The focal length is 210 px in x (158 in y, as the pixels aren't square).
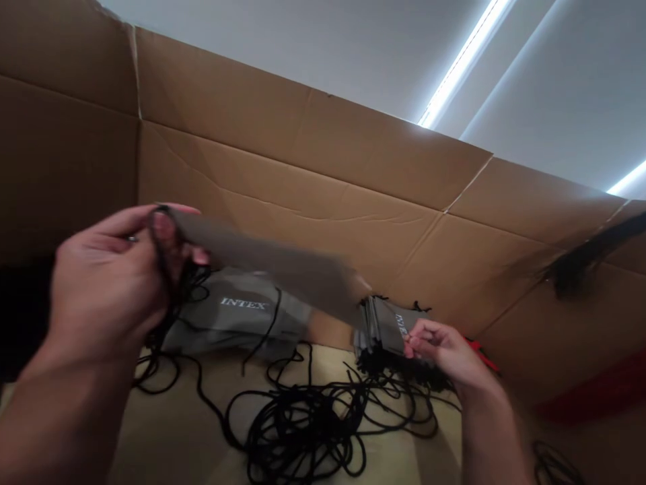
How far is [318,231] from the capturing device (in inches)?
21.95

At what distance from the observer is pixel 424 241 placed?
1.816 ft

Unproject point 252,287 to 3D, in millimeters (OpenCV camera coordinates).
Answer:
(-164, 139, 509)

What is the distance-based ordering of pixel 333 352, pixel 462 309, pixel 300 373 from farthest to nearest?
pixel 462 309
pixel 333 352
pixel 300 373

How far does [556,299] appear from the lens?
44.6 cm

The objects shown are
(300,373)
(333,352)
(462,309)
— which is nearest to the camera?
(300,373)

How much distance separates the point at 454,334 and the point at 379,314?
0.775 feet

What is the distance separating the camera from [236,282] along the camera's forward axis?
0.509 metres

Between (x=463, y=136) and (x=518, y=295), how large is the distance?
603mm

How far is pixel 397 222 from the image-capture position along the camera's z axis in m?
0.527

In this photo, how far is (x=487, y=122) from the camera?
0.476 m

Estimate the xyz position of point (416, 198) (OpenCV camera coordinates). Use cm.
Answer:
(22.1, -13.6, 49.3)

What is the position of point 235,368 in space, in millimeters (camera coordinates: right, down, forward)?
(-149, 286, 373)

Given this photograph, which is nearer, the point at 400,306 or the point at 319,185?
the point at 319,185

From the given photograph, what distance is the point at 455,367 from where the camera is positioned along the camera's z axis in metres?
0.280

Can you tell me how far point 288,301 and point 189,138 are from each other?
1.713ft

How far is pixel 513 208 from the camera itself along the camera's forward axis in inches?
19.01

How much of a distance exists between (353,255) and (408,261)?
0.158 m

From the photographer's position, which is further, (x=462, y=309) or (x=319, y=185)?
(x=462, y=309)

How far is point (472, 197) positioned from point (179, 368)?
731mm

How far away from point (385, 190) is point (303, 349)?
50.4 cm

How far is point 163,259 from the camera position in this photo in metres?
0.168

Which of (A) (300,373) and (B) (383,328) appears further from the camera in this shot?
(B) (383,328)
